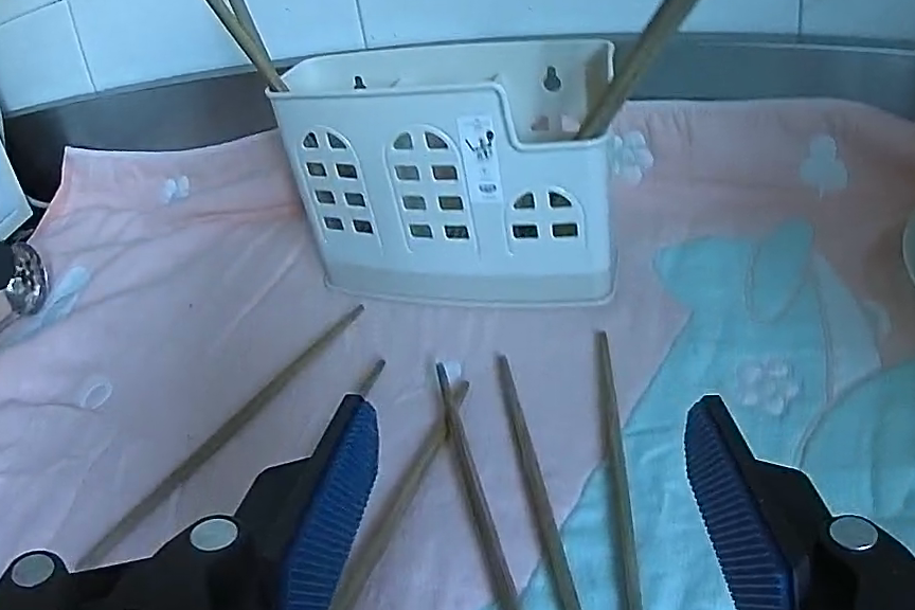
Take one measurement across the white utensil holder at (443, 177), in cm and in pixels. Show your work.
Physical size ~ 15.4 cm
Opposite edges: (441, 45), (447, 302)
Apparent size = sqrt((447 - 441)**2 + (302 - 45)**2) = 257 px
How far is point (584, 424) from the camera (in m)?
0.310
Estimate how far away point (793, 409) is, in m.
0.299
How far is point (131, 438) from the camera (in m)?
0.320
